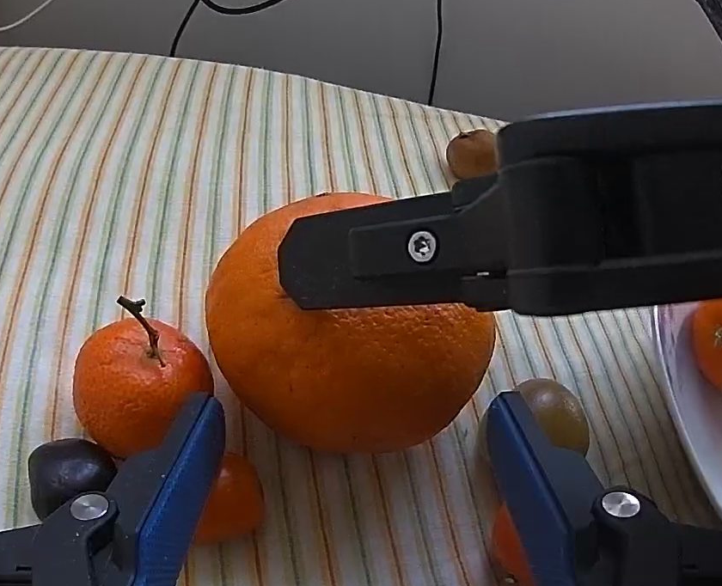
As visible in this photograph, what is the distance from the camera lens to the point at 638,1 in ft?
1.201

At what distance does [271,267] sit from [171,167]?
10.5 centimetres

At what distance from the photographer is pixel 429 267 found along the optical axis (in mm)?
83

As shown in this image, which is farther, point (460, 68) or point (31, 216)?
point (460, 68)

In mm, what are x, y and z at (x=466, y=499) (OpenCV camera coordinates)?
(31, 61, 146)

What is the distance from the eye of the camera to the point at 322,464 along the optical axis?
142 mm

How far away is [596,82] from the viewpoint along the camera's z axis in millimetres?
433

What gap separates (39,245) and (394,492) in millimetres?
138

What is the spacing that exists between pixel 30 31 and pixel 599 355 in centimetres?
44.3

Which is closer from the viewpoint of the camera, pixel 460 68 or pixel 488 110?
pixel 460 68

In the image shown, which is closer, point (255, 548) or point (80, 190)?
point (255, 548)

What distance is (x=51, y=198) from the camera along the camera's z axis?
16.6 cm

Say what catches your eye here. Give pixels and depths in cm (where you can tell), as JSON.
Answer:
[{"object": "stemmed mandarin", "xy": [137, 383], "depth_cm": 11.3}, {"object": "small orange fruit", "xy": [232, 499], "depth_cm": 11.5}, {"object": "dark fruit", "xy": [69, 473], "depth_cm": 10.4}, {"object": "white plate", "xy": [692, 426]}, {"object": "big orange", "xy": [348, 336], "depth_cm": 11.0}, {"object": "green-brown fruit", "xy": [554, 413], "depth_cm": 14.1}]

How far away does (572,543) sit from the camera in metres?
0.069

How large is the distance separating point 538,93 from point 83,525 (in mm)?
479

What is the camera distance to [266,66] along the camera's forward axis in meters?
0.383

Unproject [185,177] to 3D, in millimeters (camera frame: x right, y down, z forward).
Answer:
(-68, -44, 192)

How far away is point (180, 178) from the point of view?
0.192 m
